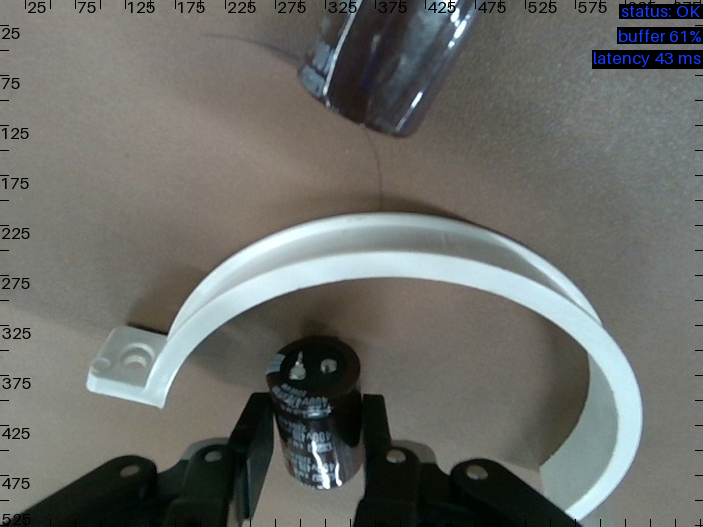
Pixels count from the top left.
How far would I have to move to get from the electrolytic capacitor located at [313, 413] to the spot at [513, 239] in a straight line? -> 7.8 cm
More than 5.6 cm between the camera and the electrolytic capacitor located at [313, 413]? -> Yes
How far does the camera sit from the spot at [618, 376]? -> 13.2 cm
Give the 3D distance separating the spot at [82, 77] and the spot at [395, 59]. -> 8.4 cm
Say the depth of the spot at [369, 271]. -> 11.9 cm
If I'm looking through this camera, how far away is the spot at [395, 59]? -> 8.7 cm
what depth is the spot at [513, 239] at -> 13.7 cm
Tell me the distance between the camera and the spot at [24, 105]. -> 12.1 cm
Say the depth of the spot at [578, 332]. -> 12.5 cm
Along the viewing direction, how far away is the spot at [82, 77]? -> 11.6 cm
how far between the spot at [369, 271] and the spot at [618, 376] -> 7.9 cm
